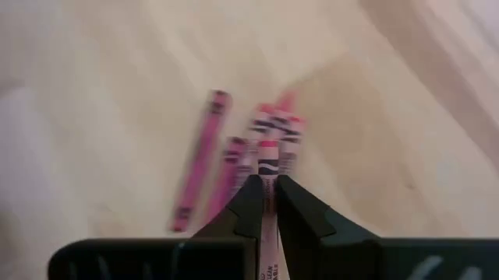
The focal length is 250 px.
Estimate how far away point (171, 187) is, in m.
0.14
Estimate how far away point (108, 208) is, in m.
0.14
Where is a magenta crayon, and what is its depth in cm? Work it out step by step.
Position in the image: (219, 106)
Edge pixels: (176, 230), (223, 92)
Apparent size = sqrt((223 - 176)^2 + (230 - 92)^2) = 146 px
True size: about 8.3 cm
Depth = focal length * true size / apparent size = 250 * 8.3 / 146 = 14.2 cm
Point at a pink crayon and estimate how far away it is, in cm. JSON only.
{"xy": [226, 179], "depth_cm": 14.2}
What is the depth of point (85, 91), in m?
0.15
